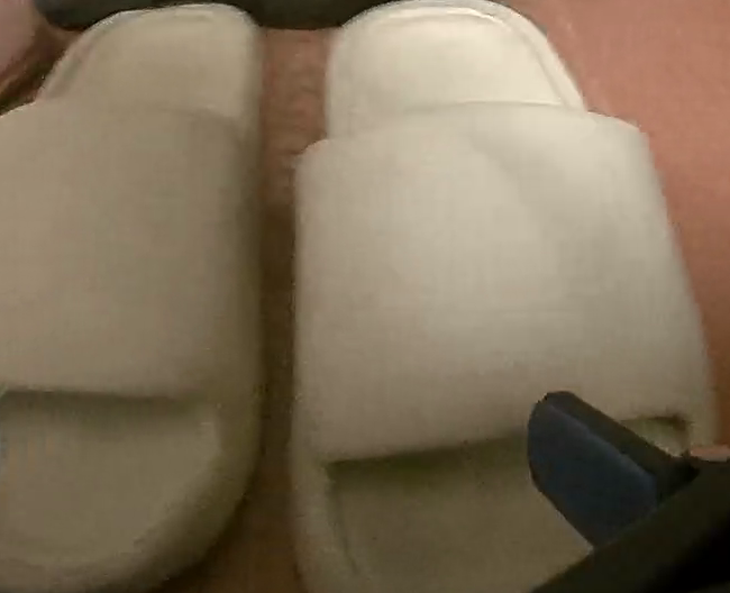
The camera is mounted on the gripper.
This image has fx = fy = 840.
Prompt: Could you check if the spot at [682, 39] is closer to the camera than 100 mm?
a) No b) Yes
Response: a

Prompt: camera distance: the spot at [703, 468] less than the spot at [276, 5]?
a) Yes b) No
Response: a

Prompt: Find the depth of the spot at [293, 0].
a) 220 mm b) 150 mm c) 325 mm d) 478 mm
Response: c

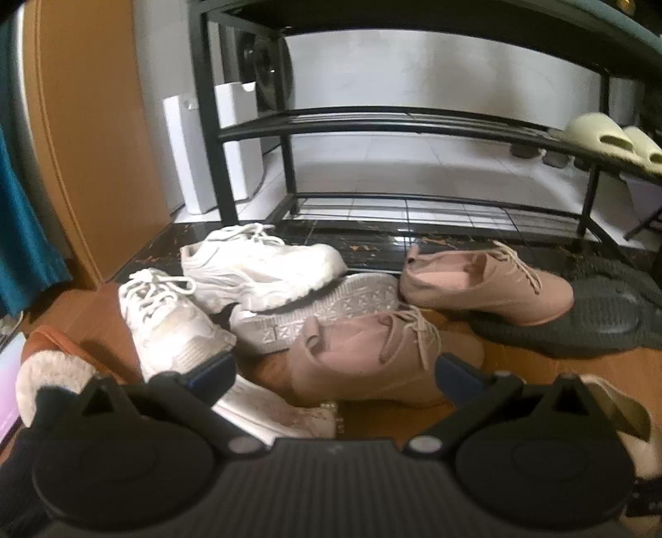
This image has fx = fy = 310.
Prompt: Could you check if the spot at [316, 391] is closer to the camera than 620 mm?
a) No b) Yes
Response: b

Prompt: camera distance: the spot at [474, 280] less than the spot at [309, 329]?
a) Yes b) No
Response: b

Prompt: Find the depth of the spot at [268, 245].
a) 158 mm b) 72 mm c) 748 mm d) 343 mm
Response: d

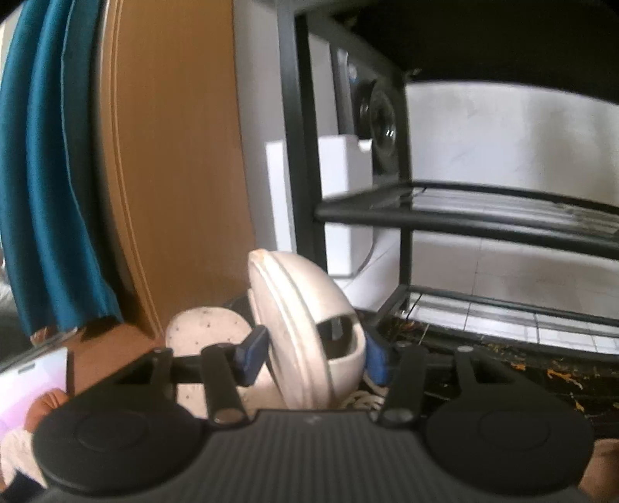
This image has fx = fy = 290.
Prompt: Could you check if the spot at [384, 61] is closer to the camera than 500 mm?
a) Yes b) No
Response: a

Prompt: camera distance: the spot at [234, 401] less than the spot at [188, 140]?
a) Yes b) No
Response: a

Prompt: Find the depth of the spot at [338, 142].
a) 2660 mm b) 1600 mm c) 962 mm d) 579 mm
Response: d

